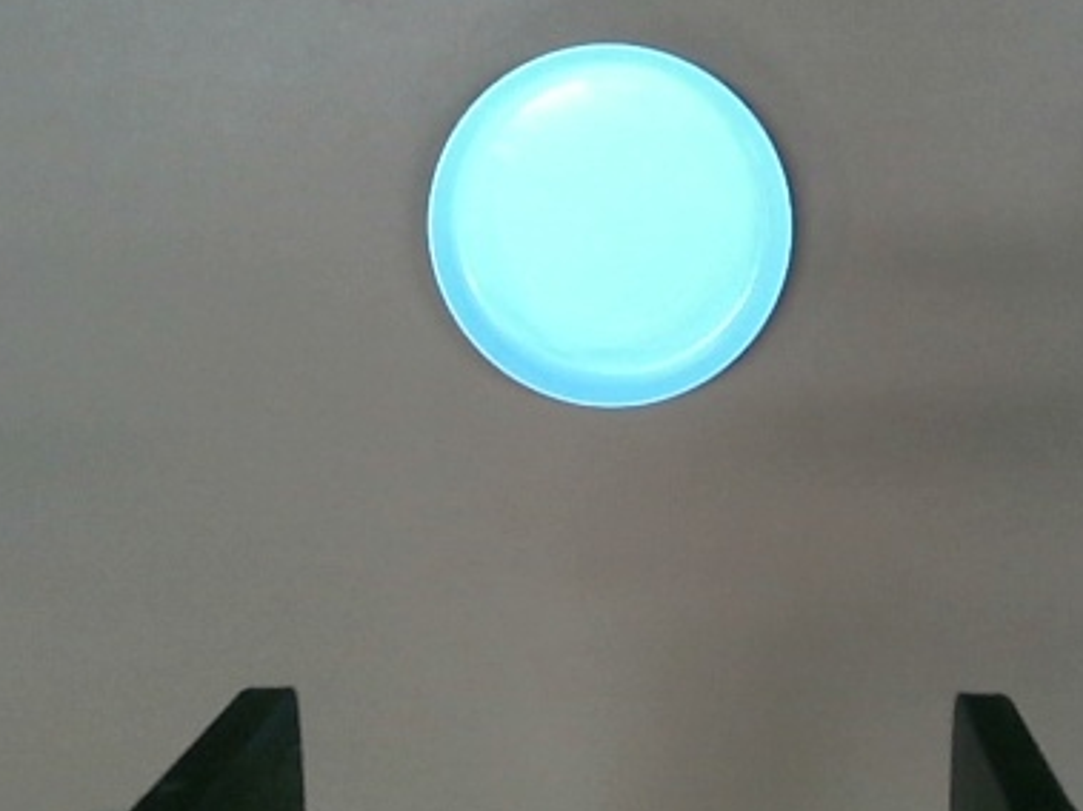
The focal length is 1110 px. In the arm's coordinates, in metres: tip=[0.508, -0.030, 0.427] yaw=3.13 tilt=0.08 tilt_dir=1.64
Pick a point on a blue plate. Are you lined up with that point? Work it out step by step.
Blue plate: pixel (612, 212)
Spot straight below the gripper: (670, 320)
Error right in the image ~ -0.029 m
Error up in the image ~ 0.058 m
Image right, in the arm's axes = (cos(yaw), sin(yaw)) = (cos(3.13), sin(3.13)) = (-1.000, 0.012)
Image up, in the arm's axes = (-sin(yaw), cos(yaw)) = (-0.012, -1.000)
Move = error right * image right + error up * image up = -0.029 * (-1.000, 0.012) + 0.058 * (-0.012, -1.000) = (0.028, -0.058) m
Target = tip + move = (0.508, -0.030) + (0.028, -0.058) = (0.536, -0.088) m
Distance to move = sqrt(0.028**2 + (-0.058)**2) = 0.064 m
Lined up (within 0.02 m)? 0.064 >= 0.02, so no
